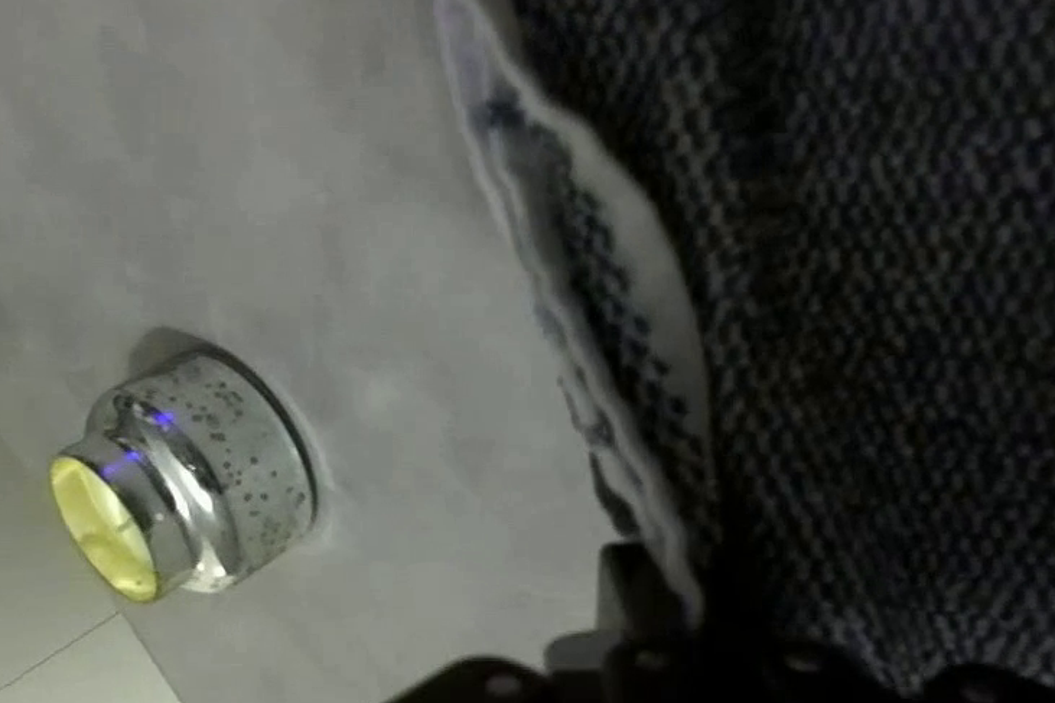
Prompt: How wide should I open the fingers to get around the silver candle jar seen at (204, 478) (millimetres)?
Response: Best guess: 89 millimetres.

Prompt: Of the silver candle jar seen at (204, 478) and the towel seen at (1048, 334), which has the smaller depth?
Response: The towel is closer to the camera.

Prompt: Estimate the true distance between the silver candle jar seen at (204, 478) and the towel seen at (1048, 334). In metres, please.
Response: My estimate is 0.261 metres.

